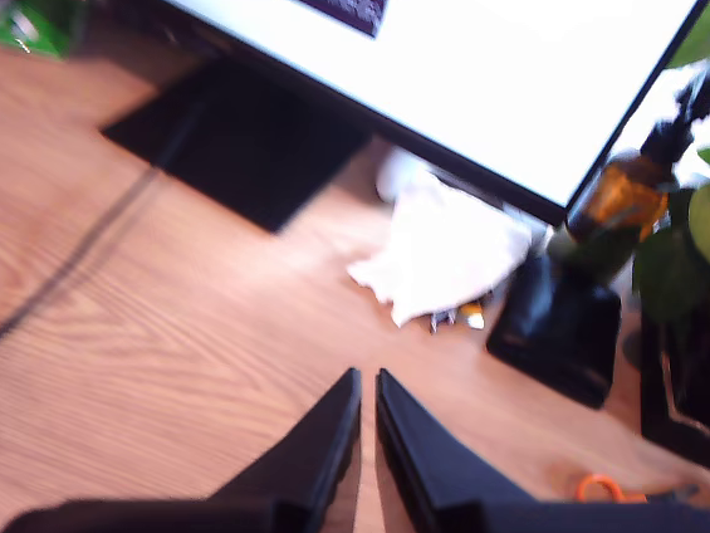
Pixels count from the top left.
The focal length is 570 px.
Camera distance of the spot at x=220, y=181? 19.1 inches
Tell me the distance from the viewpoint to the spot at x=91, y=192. 17.8 inches
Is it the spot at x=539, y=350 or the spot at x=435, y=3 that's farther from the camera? the spot at x=539, y=350
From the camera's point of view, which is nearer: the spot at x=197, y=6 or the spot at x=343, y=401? the spot at x=343, y=401
